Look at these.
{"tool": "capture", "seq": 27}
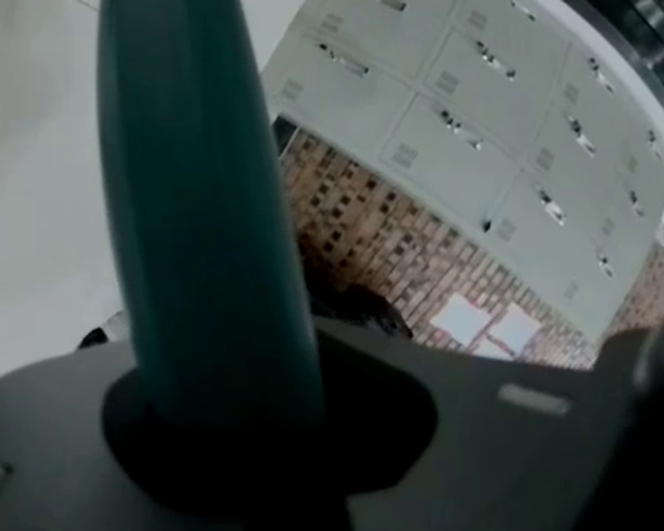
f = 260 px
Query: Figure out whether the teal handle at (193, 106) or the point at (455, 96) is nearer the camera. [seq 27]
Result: the teal handle at (193, 106)
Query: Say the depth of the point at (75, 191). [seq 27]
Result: about 0.327 m
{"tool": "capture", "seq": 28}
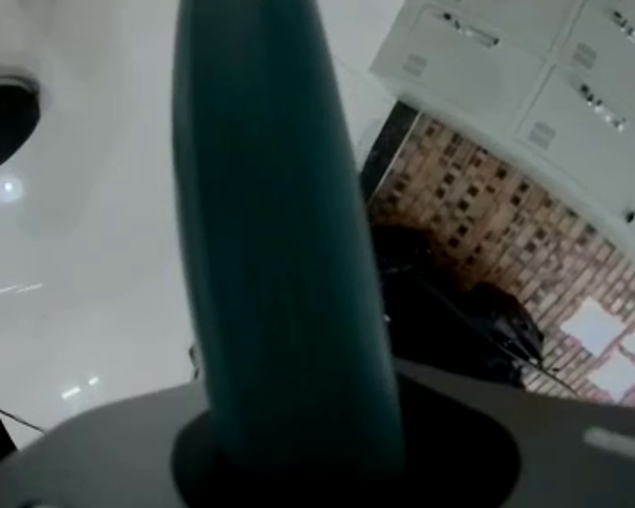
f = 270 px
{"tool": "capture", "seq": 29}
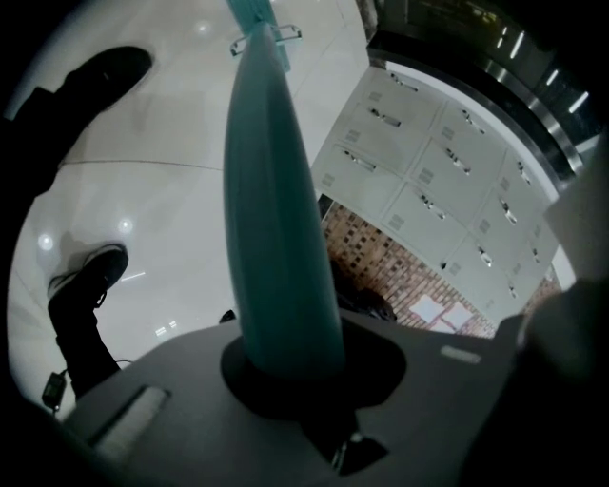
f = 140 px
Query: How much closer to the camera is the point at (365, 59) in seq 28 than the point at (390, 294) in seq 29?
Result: 0.421 m
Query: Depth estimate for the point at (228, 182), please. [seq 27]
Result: about 0.054 m
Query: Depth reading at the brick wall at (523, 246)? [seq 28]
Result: about 0.957 m
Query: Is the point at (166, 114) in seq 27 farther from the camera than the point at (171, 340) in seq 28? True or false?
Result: false
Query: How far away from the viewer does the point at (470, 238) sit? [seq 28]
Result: about 1.071 m
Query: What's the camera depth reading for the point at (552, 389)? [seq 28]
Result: about 1.017 m
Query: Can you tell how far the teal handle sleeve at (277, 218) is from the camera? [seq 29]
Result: about 0.061 m
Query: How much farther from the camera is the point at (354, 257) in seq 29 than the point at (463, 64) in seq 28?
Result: 0.589 m
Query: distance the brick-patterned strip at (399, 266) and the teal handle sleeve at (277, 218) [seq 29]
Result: about 1.240 m
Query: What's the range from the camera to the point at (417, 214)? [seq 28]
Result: about 1.163 m
